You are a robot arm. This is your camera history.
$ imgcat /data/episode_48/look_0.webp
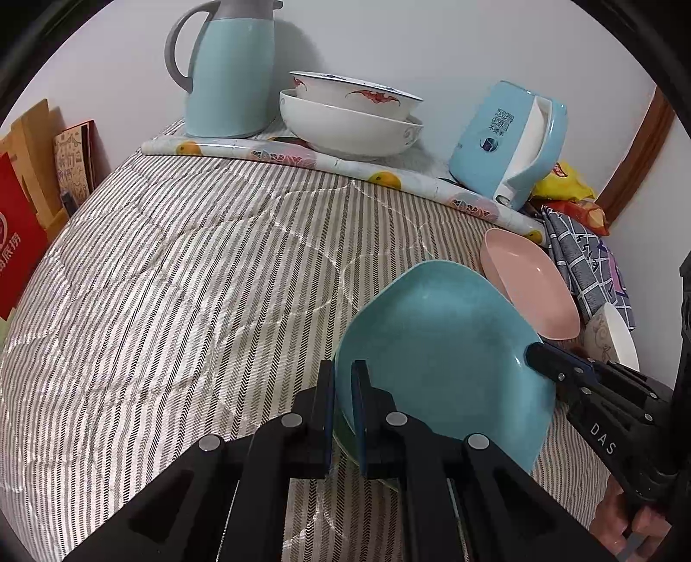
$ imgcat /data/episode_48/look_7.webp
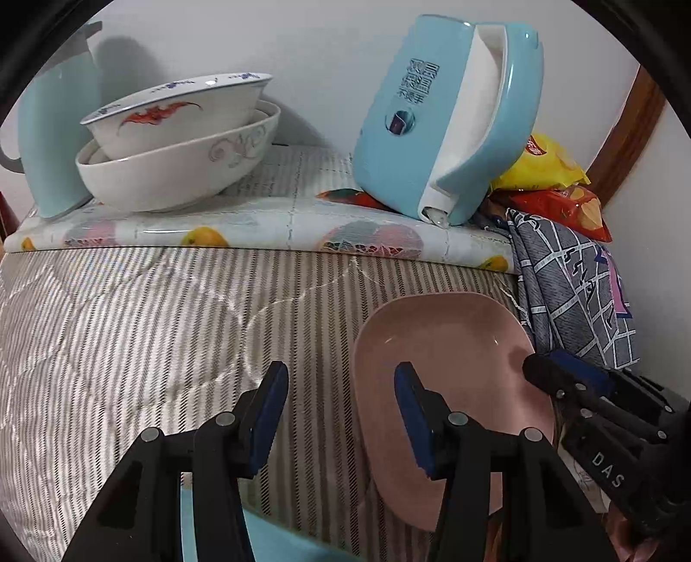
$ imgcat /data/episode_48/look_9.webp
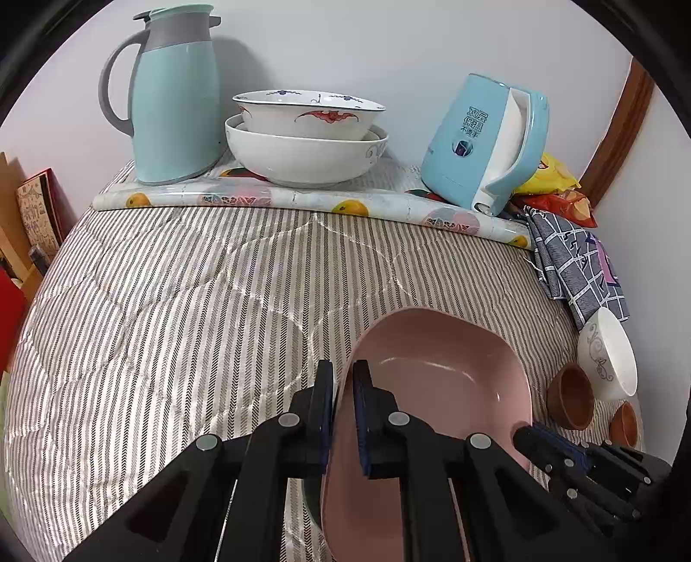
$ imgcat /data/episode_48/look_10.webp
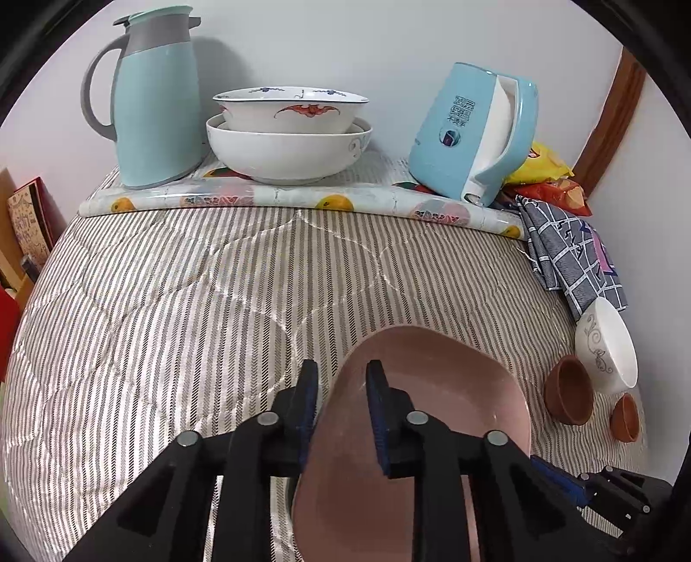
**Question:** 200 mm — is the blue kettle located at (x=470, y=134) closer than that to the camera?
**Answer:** Nope

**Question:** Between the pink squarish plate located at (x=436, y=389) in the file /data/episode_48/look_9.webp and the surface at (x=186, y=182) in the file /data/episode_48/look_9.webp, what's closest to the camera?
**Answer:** The pink squarish plate located at (x=436, y=389) in the file /data/episode_48/look_9.webp

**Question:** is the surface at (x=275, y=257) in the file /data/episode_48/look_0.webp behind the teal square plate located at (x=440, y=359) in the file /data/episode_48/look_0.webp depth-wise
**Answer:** Yep

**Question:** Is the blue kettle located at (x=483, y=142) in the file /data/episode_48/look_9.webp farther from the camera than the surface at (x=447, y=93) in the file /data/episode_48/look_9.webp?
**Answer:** Nope

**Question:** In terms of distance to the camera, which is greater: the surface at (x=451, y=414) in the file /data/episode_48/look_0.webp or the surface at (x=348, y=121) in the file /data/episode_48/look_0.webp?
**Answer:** The surface at (x=348, y=121) in the file /data/episode_48/look_0.webp

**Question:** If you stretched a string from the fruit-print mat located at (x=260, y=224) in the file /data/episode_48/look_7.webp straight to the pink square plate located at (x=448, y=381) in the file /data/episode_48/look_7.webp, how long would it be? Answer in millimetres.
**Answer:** 168 mm

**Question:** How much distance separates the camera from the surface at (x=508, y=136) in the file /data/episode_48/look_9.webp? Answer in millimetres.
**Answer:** 224 mm

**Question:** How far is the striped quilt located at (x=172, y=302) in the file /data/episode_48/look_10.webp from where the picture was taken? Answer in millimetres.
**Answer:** 181 mm

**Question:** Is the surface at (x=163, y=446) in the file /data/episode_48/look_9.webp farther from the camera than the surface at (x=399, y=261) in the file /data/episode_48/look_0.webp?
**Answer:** Nope

